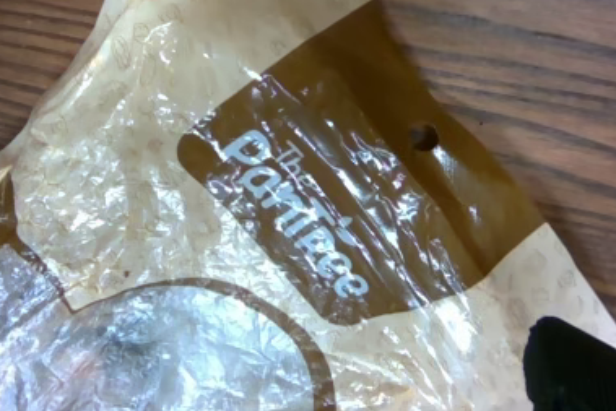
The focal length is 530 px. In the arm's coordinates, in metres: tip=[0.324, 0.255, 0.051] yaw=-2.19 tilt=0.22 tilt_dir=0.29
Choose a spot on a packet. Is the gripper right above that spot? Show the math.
Packet: at (265, 267)
Spot straight below the gripper: (302, 236)
Gap right in the image ≈ -0.009 m
Gap up in the image ≈ -0.009 m
Image right, in the arm's axes = (cos(yaw), sin(yaw)) = (cos(-2.19), sin(-2.19)) = (-0.580, -0.814)
Image up, in the arm's axes = (-sin(yaw), cos(yaw)) = (0.814, -0.580)
Move = gap right × image right + gap up × image up = -0.009 × (-0.580, -0.814) + (-0.009) × (0.814, -0.580) = (-0.002, 0.013) m
Target = tip + move = (0.324, 0.255) + (-0.002, 0.013) = (0.322, 0.268) m
Length of the move = √((-0.002)² + 0.013²) = 0.013 m
Lined up (within 0.02 m)? 0.013 < 0.02, so yes
